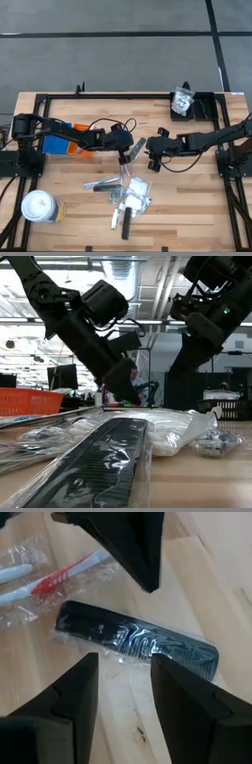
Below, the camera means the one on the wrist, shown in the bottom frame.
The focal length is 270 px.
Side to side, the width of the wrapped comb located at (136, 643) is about 1.2 in.
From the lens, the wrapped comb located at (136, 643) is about 8.0 in away.
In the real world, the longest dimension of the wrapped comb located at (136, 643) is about 5.1 in.
